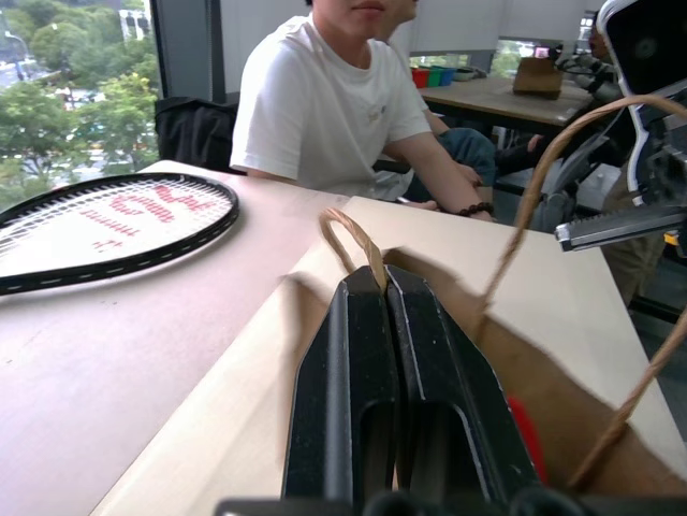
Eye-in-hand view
the surface at (449, 176) z distance from camera ... 37 inches
estimated depth of the person @ (333, 102) ... 32 inches
the surface at (369, 338) compared to the surface at (152, 202), nearer ... The surface at (369, 338)
